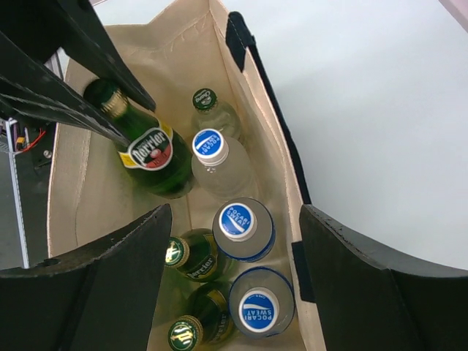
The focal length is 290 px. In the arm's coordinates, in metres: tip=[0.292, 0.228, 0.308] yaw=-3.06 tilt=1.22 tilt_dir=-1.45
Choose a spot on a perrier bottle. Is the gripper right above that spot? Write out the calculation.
Perrier bottle: at (156, 157)
Spot straight below the gripper: (247, 233)
Error right in the image: about -0.079 m
Error up in the image: about 0.068 m
Image right, in the arm's axes = (cos(yaw), sin(yaw)) = (cos(-3.06), sin(-3.06)) = (-0.997, -0.082)
Image up, in the arm's axes = (-sin(yaw), cos(yaw)) = (0.082, -0.997)
Move = error right * image right + error up * image up = -0.079 * (-0.997, -0.082) + 0.068 * (0.082, -0.997) = (0.084, -0.061) m
New position = tip + move = (0.292, 0.228) + (0.084, -0.061) = (0.376, 0.167) m
Length of the move = sqrt(0.084^2 + (-0.061)^2) = 0.104 m
Lined up (within 0.02 m)? 0.104 >= 0.02, so no
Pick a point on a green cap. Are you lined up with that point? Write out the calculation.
Green cap: at (203, 100)
Spot straight below the gripper: (247, 233)
Error right in the image: about -0.049 m
Error up in the image: about 0.152 m
Image right, in the arm's axes = (cos(yaw), sin(yaw)) = (cos(-3.06), sin(-3.06)) = (-0.997, -0.082)
Image up, in the arm's axes = (-sin(yaw), cos(yaw)) = (0.082, -0.997)
Move = error right * image right + error up * image up = -0.049 * (-0.997, -0.082) + 0.152 * (0.082, -0.997) = (0.061, -0.148) m
New position = tip + move = (0.292, 0.228) + (0.061, -0.148) = (0.353, 0.080) m
Length of the move = sqrt(0.061^2 + (-0.148)^2) = 0.160 m
Lined up (within 0.02 m)? 0.160 >= 0.02, so no
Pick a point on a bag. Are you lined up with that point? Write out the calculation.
Bag: at (197, 45)
Spot straight below the gripper: (247, 233)
Error right in the image: about -0.047 m
Error up in the image: about 0.193 m
Image right, in the arm's axes = (cos(yaw), sin(yaw)) = (cos(-3.06), sin(-3.06)) = (-0.997, -0.082)
Image up, in the arm's axes = (-sin(yaw), cos(yaw)) = (0.082, -0.997)
Move = error right * image right + error up * image up = -0.047 * (-0.997, -0.082) + 0.193 * (0.082, -0.997) = (0.063, -0.189) m
New position = tip + move = (0.292, 0.228) + (0.063, -0.189) = (0.355, 0.039) m
Length of the move = sqrt(0.063^2 + (-0.189)^2) = 0.199 m
Lined up (within 0.02 m)? 0.199 >= 0.02, so no
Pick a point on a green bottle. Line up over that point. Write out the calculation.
Green bottle: at (215, 328)
Spot straight below the gripper: (247, 233)
Error right in the image: about -0.039 m
Error up in the image: about -0.082 m
Image right, in the arm's axes = (cos(yaw), sin(yaw)) = (cos(-3.06), sin(-3.06)) = (-0.997, -0.082)
Image up, in the arm's axes = (-sin(yaw), cos(yaw)) = (0.082, -0.997)
Move = error right * image right + error up * image up = -0.039 * (-0.997, -0.082) + (-0.082) * (0.082, -0.997) = (0.032, 0.085) m
New position = tip + move = (0.292, 0.228) + (0.032, 0.085) = (0.324, 0.313) m
Length of the move = sqrt(0.032^2 + 0.085^2) = 0.091 m
Lined up to begin with (within 0.02 m)? 0.091 >= 0.02, so no
